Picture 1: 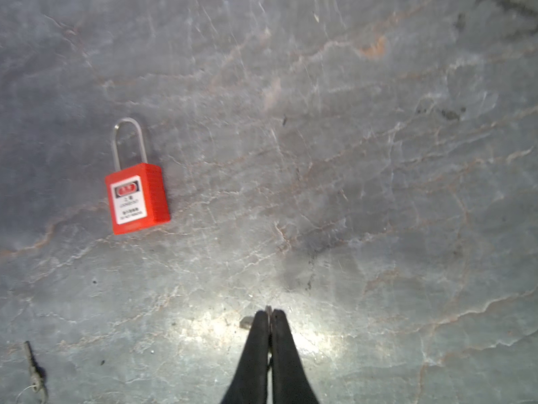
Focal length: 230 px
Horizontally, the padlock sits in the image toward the left.
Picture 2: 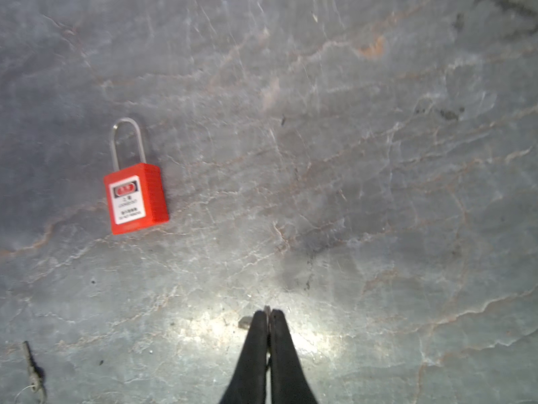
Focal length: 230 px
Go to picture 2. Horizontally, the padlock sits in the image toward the left.
